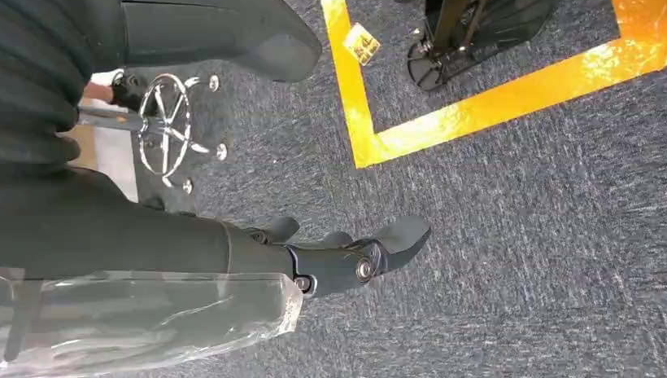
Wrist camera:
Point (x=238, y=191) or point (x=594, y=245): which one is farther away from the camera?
point (x=238, y=191)
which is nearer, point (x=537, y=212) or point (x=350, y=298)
point (x=537, y=212)
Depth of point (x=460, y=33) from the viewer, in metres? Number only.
0.537
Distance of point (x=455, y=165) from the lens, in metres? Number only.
0.609
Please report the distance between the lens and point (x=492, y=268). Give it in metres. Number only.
0.576
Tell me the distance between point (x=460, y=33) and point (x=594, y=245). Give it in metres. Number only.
0.364
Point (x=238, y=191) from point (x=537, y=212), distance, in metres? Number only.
0.708
